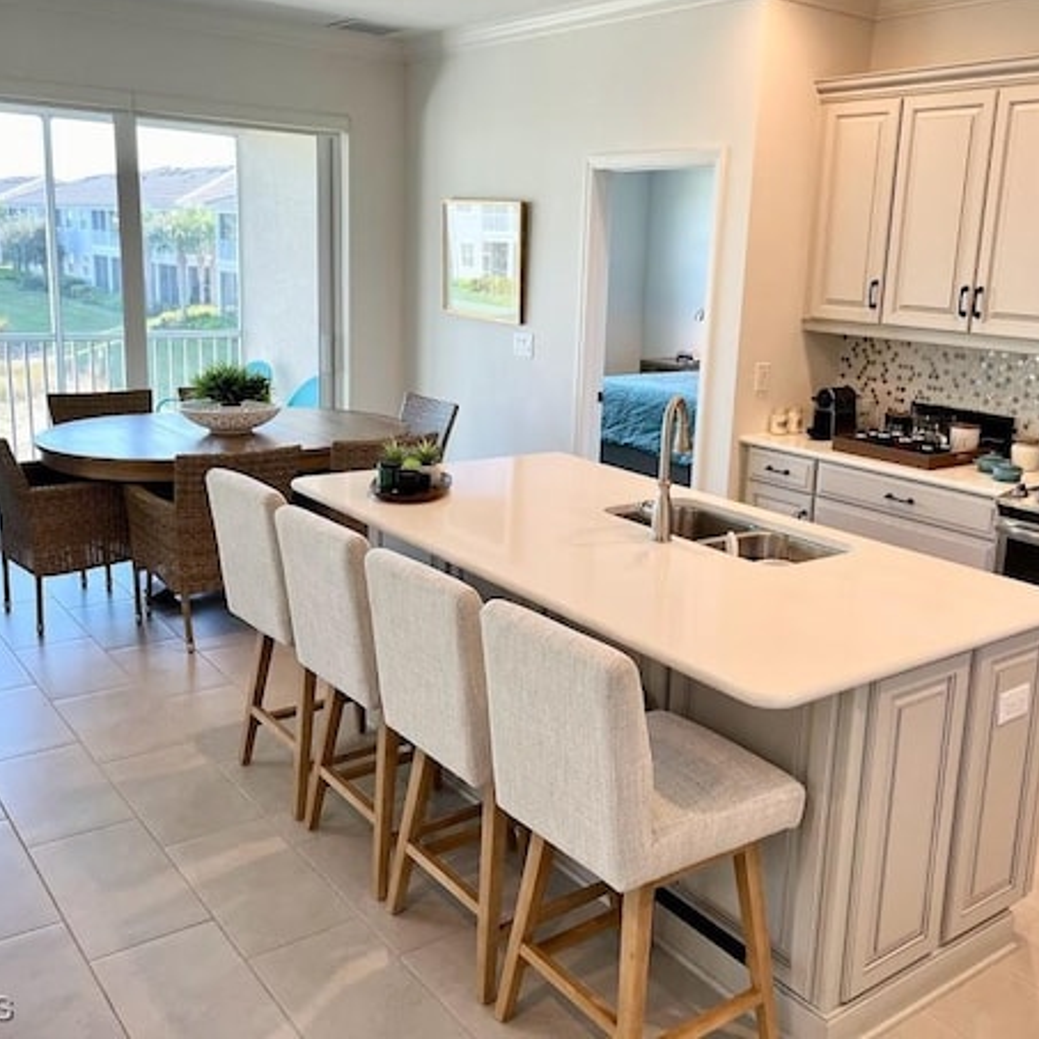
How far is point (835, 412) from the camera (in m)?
4.754
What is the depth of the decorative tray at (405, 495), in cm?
322.7
